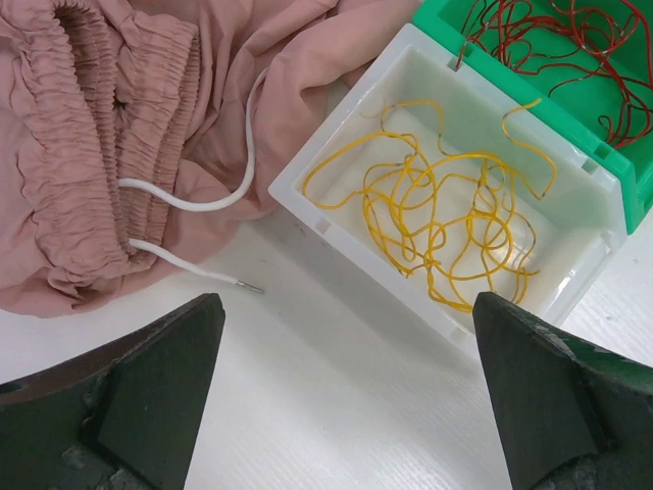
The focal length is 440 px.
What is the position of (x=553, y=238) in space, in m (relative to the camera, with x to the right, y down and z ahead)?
(0.154, -0.004, 0.288)

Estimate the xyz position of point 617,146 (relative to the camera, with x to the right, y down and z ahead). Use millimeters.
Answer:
(190, -64, 275)

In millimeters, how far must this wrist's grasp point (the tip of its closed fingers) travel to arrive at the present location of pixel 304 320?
158

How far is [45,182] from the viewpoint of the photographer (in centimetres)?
24.4

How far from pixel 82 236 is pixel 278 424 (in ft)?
0.55

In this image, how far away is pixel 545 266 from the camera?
27.9 centimetres

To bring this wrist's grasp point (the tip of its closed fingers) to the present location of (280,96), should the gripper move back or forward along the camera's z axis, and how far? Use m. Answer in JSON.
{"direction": "forward", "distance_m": 0.101}

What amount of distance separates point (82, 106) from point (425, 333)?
242 mm

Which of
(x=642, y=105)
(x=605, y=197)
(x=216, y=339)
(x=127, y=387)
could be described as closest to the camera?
(x=127, y=387)

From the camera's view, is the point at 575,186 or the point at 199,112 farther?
the point at 199,112

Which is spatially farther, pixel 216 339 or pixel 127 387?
pixel 216 339

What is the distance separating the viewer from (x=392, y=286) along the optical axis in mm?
225

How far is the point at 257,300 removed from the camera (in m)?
0.31

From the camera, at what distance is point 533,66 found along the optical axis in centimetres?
30.0

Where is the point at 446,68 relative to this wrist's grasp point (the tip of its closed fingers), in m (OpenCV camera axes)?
(0.057, -0.113, 0.083)

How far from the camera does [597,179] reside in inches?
8.63

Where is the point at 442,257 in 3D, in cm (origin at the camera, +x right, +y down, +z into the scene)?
(7.8, 0.9, 29.3)

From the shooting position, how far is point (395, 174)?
0.30 metres

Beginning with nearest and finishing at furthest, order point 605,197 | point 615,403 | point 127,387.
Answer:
point 615,403
point 127,387
point 605,197

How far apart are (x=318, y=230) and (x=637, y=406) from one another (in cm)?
17.7

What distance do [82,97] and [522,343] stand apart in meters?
0.24

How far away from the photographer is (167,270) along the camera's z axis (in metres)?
0.29

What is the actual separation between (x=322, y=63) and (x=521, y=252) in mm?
176

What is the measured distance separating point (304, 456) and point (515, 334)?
0.23 meters

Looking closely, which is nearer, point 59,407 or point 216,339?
point 59,407

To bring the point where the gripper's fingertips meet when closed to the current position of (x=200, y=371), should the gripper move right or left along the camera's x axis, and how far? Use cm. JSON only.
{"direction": "left", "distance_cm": 4.3}

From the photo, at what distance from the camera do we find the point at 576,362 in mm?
82
